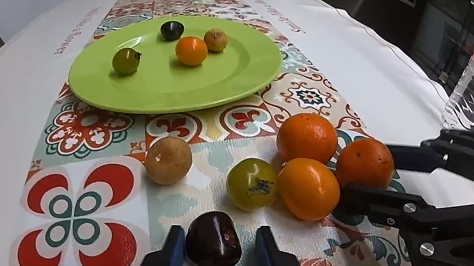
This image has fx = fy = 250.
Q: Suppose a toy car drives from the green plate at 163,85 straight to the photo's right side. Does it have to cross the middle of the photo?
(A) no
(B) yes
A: (B) yes
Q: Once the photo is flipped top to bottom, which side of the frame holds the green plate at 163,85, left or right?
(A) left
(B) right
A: (A) left
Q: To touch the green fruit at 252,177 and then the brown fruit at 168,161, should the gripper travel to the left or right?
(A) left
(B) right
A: (A) left
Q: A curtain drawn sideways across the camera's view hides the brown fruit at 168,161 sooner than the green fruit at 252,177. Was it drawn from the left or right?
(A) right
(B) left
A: (B) left
